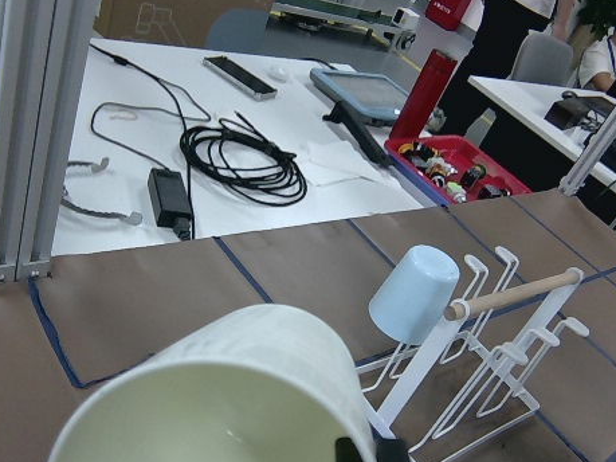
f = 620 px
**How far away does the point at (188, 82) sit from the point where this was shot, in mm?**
1289 millimetres.

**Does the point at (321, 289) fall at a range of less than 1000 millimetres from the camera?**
Yes.

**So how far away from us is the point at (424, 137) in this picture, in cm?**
143.6 centimetres.

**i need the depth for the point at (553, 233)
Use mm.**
1200 millimetres.

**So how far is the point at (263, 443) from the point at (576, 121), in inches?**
83.9 inches.

